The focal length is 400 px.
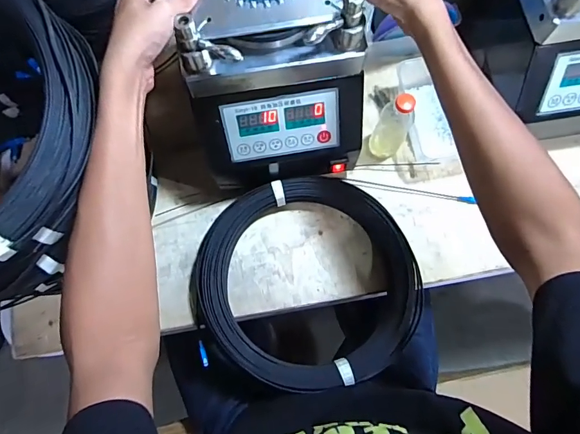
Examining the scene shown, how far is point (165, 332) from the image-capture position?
2.007 feet

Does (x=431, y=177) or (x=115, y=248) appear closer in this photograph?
(x=115, y=248)

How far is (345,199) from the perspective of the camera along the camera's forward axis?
0.63 metres

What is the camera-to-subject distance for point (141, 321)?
1.153 feet

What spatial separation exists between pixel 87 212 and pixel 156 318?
0.376 feet

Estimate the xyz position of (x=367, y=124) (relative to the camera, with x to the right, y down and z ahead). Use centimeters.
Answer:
(13.8, -16.5, 71.7)

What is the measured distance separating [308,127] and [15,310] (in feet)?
1.74

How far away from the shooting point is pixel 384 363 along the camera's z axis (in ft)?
1.90

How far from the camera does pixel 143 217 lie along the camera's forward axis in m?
0.38

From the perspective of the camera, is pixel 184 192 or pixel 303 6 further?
pixel 184 192

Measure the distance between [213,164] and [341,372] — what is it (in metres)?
0.34

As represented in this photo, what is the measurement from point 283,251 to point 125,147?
332 mm

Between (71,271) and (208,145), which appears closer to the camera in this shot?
(71,271)

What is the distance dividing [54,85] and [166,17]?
0.13 m

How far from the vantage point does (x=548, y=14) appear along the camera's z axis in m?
0.48

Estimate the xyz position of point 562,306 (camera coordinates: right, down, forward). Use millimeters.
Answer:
(204, 67, 301)

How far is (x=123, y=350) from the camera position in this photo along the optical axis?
0.33 metres

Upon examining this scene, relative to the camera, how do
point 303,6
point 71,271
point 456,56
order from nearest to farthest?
point 71,271 → point 456,56 → point 303,6

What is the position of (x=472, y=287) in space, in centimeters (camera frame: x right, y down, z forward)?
(57.4, 22.4, 126.9)

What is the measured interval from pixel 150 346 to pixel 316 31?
358mm

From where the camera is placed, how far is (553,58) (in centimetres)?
52.7

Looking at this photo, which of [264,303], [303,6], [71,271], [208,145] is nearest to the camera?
[71,271]

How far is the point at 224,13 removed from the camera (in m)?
0.44
